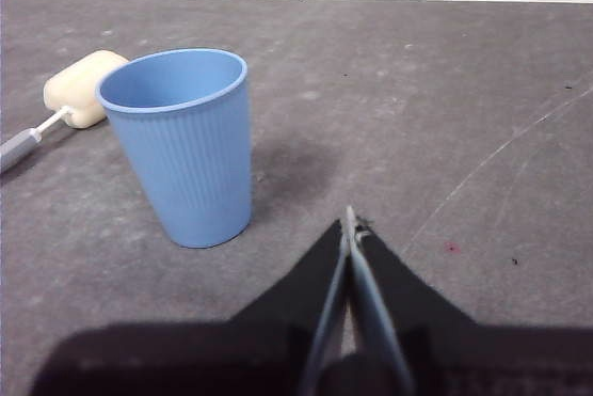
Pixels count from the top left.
How much does the cup measure along its longest side (inches)? Tell me briefly.
Answer:
Roughly 4.8 inches at its longest.
how wide the cup is (inches)? Tell me briefly.
Answer:
I'd estimate 2.7 inches.
How far apart, point to point, are the cup seen at 199,137 and the grey handle seen at 13,151 (inches)? Tell me briefly.
Answer:
8.7 inches
